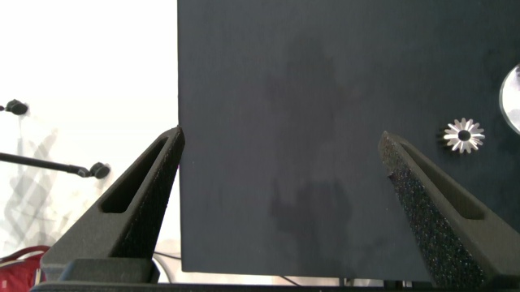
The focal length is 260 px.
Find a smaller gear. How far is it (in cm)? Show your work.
Pixel: (463, 136)
Edge pixels: (444, 135), (483, 135)
Size in pixels = 483 − 444 = 39 px
Actual size ≈ 5.1 cm
Depth = focal length × actual size / size in pixels = 260 × 5.1 / 39 = 34.0 cm
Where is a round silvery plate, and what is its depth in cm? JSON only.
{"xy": [509, 92], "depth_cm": 38.4}
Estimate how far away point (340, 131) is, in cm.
43.8
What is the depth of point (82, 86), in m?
1.503
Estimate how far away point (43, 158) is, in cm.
152.1
